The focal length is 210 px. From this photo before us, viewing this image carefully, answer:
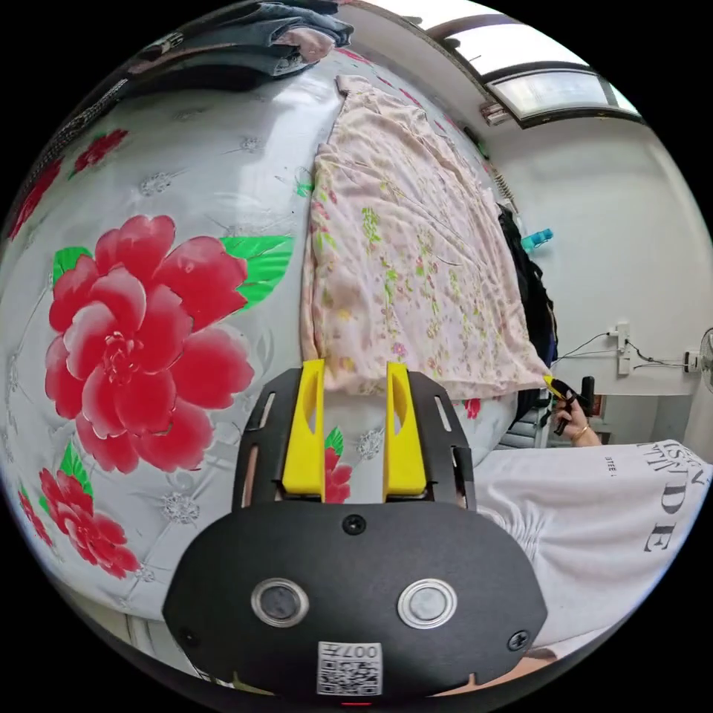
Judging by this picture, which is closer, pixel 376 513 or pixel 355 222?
pixel 376 513

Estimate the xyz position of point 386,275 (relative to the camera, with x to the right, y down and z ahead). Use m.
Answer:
(0.032, -0.100, 0.225)

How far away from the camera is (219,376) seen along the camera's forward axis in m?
0.127

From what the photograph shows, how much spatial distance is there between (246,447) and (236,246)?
0.482 feet

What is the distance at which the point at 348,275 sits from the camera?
0.175 metres

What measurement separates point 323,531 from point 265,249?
0.183 meters

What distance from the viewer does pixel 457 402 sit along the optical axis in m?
0.312

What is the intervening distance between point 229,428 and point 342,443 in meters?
0.097

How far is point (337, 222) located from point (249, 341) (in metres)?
0.140

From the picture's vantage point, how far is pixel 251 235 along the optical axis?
0.453 ft

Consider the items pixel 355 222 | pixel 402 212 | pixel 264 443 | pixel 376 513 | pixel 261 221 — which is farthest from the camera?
pixel 402 212

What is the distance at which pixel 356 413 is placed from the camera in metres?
0.189

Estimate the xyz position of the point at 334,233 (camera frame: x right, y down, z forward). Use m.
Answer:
(-0.023, -0.121, 0.174)

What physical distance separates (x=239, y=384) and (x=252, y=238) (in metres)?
0.116

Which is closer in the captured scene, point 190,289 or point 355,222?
point 190,289

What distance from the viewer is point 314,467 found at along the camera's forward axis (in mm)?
66

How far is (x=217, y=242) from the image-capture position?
0.123 meters

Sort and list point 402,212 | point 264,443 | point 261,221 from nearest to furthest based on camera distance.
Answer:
point 264,443 < point 261,221 < point 402,212

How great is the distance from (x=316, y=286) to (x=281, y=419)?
0.121 metres

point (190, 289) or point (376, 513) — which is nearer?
point (376, 513)

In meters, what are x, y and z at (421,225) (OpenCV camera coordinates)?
(0.095, -0.207, 0.268)

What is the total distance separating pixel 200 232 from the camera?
0.114m

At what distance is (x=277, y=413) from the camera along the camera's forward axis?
84 mm
